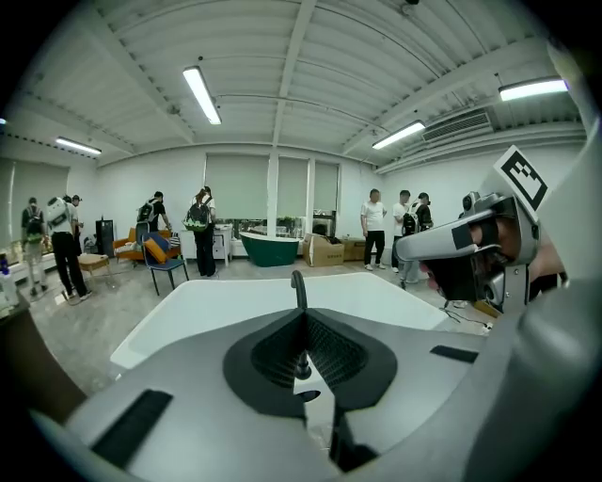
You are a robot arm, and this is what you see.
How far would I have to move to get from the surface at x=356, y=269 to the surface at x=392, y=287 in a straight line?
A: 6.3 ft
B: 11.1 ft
A
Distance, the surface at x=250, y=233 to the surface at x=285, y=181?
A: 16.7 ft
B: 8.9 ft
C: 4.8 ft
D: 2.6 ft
C
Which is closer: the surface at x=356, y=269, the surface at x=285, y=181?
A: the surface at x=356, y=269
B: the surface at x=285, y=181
A
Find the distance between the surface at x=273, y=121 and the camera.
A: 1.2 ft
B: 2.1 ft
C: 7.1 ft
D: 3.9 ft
C
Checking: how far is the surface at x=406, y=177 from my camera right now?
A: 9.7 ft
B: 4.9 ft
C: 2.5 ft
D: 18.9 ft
A
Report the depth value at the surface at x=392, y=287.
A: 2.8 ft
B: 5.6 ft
A
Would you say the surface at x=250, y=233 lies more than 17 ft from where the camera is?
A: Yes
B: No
B
